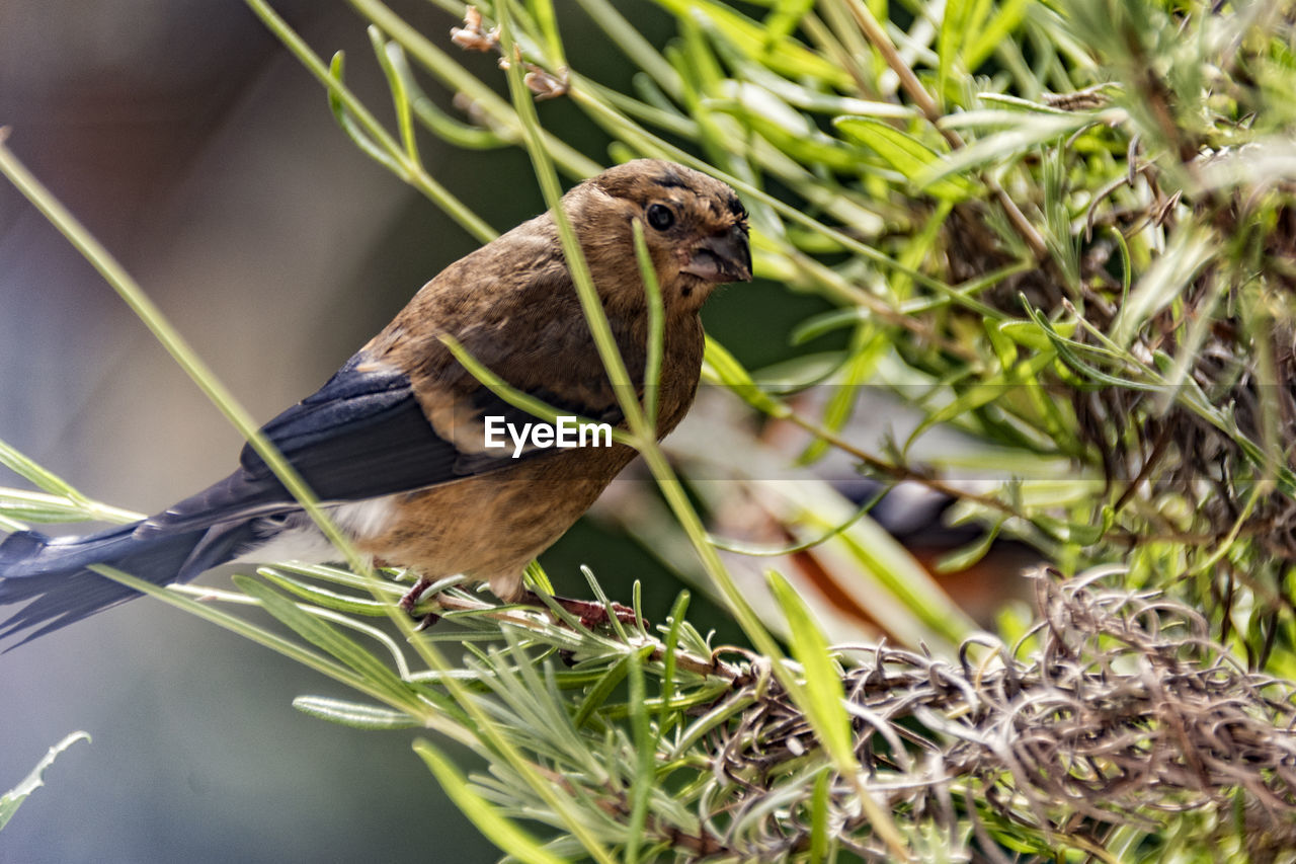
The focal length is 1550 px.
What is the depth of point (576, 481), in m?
0.353
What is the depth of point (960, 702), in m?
0.301
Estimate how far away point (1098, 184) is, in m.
0.341
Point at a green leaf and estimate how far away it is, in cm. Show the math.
Position in the image: (815, 674)
Endpoints: (772, 569), (846, 765)
Span in pixels = √((846 - 772)² + (765 - 569)²) = 210 px
Actual span ≈ 3.3 cm
Distance from the camera = focal length × actual span / span in pixels = 1550 × 3.3 / 210 = 24.4 cm
